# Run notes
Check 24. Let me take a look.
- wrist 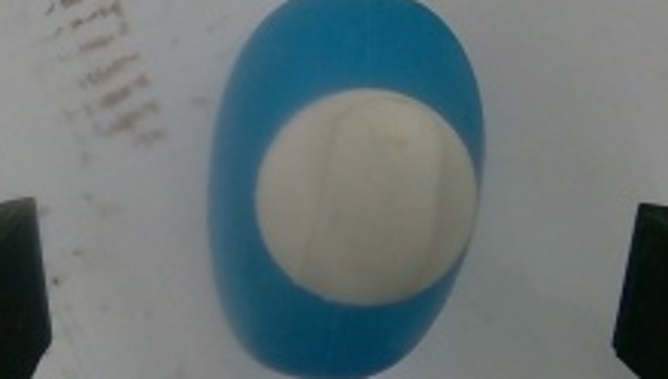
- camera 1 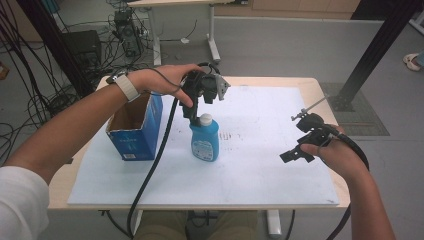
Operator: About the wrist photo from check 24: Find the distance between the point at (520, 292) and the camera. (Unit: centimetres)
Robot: 31.0 centimeters
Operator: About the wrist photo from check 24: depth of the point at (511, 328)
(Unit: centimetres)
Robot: 31.3 centimeters
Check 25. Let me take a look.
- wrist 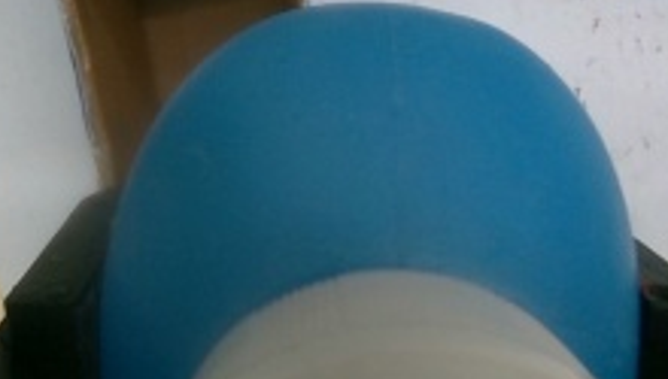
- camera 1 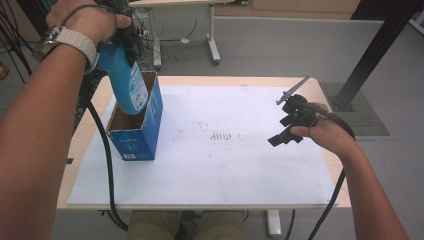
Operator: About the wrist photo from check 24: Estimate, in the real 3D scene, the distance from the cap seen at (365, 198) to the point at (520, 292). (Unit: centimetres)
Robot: 23.6 centimeters
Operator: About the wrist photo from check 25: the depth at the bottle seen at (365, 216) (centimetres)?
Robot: 7.0 centimeters
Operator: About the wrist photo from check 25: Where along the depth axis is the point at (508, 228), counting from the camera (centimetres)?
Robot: 7.4 centimeters
